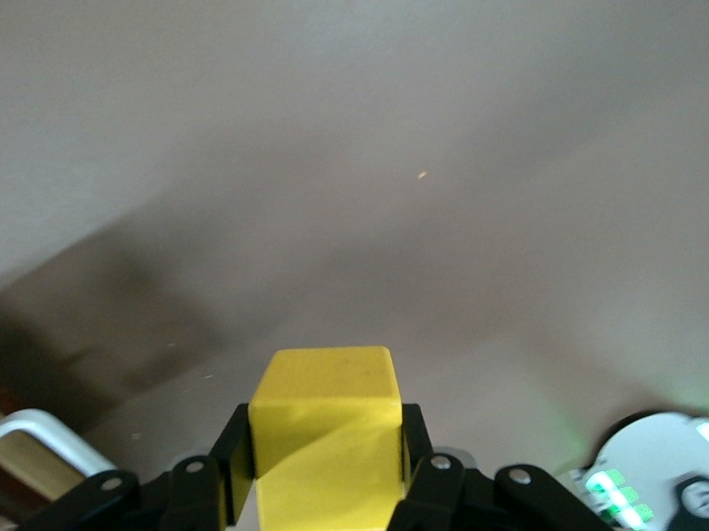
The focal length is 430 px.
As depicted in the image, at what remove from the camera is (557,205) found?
435 mm

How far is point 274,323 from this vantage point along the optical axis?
45.4 centimetres

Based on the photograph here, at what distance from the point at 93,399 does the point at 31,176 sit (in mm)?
246

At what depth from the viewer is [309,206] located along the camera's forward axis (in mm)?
406

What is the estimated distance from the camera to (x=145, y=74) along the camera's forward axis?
1.133 ft

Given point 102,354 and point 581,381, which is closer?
point 102,354

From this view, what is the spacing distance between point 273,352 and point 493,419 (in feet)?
0.978

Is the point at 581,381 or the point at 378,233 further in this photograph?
the point at 581,381

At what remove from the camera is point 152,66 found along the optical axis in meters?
0.344

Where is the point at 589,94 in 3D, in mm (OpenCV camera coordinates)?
(215, -160, 392)

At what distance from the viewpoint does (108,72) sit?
341mm

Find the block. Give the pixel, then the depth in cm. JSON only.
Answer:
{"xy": [327, 426], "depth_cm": 13.0}

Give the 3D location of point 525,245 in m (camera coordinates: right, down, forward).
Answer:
(0.177, -0.023, 0.450)

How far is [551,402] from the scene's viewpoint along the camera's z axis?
548 millimetres

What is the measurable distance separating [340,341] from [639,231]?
34.5 cm

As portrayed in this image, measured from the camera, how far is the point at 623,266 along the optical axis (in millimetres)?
475

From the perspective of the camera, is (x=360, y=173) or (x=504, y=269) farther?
(x=504, y=269)

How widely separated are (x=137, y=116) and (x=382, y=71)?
0.210m
